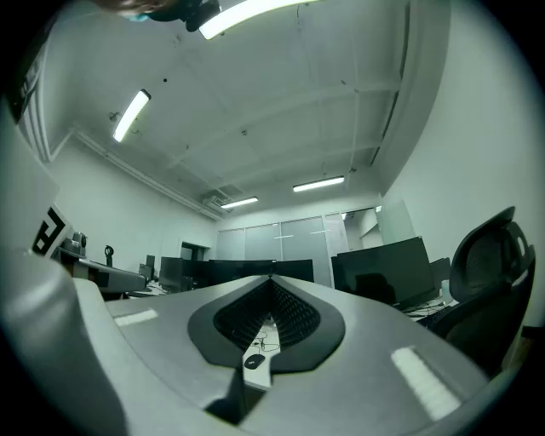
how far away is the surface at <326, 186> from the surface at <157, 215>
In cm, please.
459.4 cm
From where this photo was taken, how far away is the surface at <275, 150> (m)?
2.736 m
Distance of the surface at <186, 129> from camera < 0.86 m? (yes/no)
No
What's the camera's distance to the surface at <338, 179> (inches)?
98.8 in
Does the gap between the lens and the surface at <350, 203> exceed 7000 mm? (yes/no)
No
